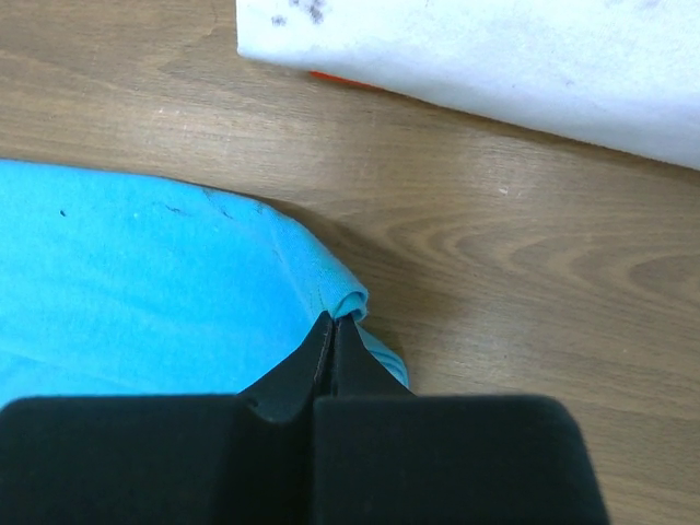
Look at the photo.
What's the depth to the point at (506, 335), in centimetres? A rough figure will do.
18 centimetres.
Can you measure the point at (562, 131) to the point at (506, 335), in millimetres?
87 millimetres.
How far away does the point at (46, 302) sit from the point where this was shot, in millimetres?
205 millimetres.
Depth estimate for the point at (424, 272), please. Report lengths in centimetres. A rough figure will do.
18 centimetres.
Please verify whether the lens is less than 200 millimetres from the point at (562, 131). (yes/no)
Yes.
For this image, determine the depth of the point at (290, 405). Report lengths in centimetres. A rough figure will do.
7 centimetres.
